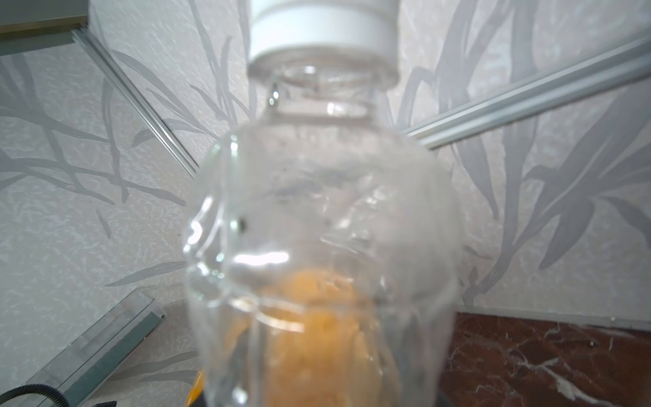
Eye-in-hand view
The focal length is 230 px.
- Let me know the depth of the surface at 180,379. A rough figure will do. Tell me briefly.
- 622 millimeters from the camera.
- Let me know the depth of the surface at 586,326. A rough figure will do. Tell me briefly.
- 371 millimeters from the camera.
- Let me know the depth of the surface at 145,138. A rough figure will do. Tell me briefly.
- 655 millimeters from the camera.
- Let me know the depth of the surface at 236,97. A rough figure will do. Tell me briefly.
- 489 millimeters from the camera.
